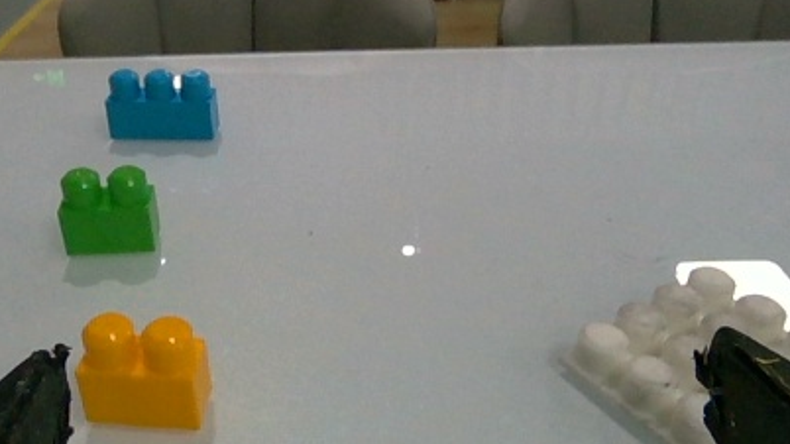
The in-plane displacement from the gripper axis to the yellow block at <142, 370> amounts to 9 cm to the left and 22 cm down.
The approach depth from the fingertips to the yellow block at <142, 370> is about 22 cm.
